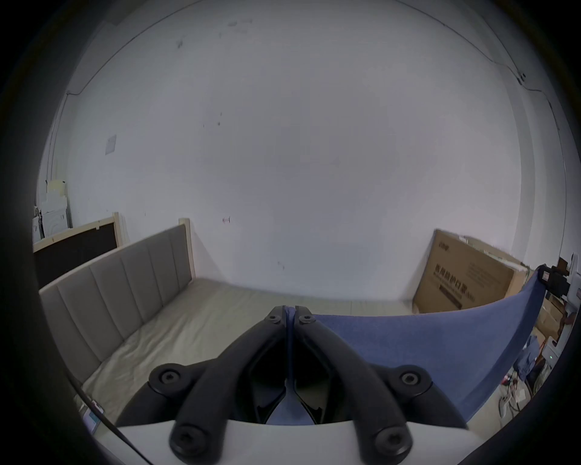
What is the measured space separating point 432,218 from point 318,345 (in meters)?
1.130

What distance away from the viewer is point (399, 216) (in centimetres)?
83.2

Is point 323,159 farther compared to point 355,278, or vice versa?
point 355,278

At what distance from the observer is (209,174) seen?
87.3 cm

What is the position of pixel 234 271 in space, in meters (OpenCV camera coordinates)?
(-0.356, 0.239, 1.018)

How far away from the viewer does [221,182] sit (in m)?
0.880

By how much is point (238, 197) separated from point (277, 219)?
0.250 metres

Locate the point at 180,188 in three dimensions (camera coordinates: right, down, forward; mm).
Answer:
(-689, -280, 909)

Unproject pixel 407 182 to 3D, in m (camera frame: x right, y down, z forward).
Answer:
(0.640, -0.279, 0.776)

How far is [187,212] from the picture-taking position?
3.105 ft

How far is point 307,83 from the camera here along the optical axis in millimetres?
685

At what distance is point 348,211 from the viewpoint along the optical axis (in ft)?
2.814

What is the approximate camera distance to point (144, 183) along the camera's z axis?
92.2 centimetres

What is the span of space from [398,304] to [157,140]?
193.8cm

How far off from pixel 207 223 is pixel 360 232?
0.884 metres

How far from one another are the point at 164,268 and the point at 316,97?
1193 millimetres

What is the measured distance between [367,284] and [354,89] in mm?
1126

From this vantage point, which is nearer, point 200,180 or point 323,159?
point 323,159

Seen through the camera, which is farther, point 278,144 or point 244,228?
point 244,228

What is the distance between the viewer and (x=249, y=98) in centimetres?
73.6

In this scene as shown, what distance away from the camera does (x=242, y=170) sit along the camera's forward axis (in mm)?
854
